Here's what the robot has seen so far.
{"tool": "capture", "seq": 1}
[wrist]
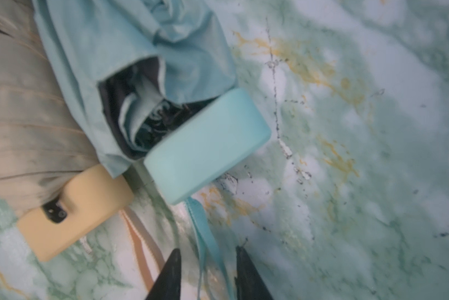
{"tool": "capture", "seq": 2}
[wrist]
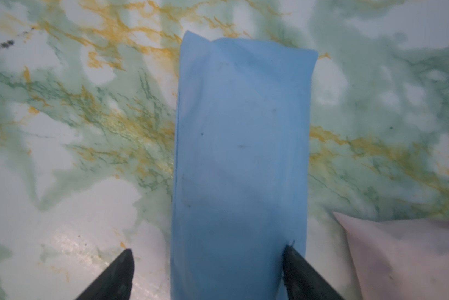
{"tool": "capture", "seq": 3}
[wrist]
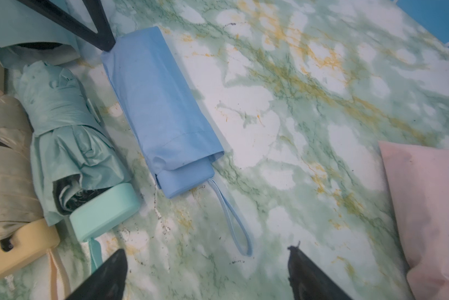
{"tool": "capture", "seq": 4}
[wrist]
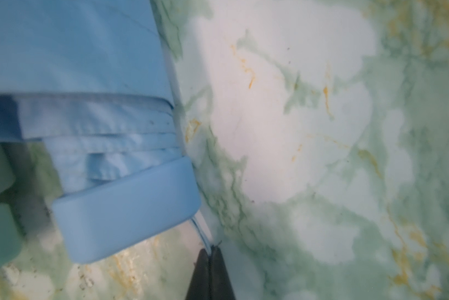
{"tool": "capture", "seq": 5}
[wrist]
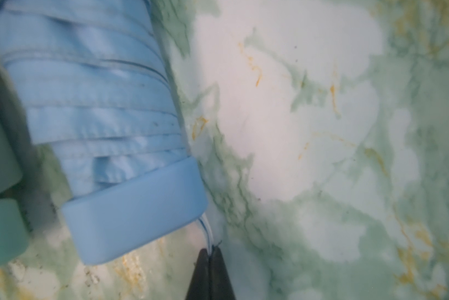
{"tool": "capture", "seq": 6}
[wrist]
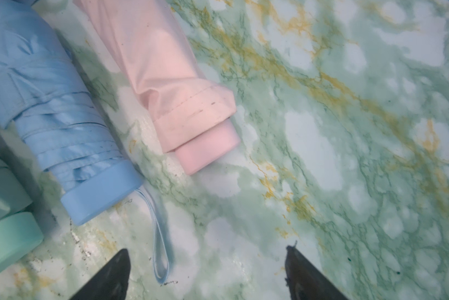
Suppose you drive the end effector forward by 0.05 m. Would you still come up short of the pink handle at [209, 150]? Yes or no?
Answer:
Yes.
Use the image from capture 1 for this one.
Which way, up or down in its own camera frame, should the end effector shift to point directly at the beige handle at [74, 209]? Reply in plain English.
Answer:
Needs to go up.
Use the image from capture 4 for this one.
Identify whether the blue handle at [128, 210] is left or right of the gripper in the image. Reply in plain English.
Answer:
The answer is left.
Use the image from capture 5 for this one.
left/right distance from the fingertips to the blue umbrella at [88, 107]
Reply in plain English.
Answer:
Should be 0.038 m to the left.
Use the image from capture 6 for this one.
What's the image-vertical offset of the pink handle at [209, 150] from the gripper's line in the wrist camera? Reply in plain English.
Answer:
A correction of 0.025 m up.
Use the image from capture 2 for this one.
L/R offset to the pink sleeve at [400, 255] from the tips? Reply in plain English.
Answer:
Around 0.103 m to the right.
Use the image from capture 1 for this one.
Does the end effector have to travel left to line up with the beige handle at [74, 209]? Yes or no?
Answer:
Yes.
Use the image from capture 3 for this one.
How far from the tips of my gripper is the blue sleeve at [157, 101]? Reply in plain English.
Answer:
That's about 0.137 m.
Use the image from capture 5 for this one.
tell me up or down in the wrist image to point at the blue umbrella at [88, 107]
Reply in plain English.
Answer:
In the picture, up.
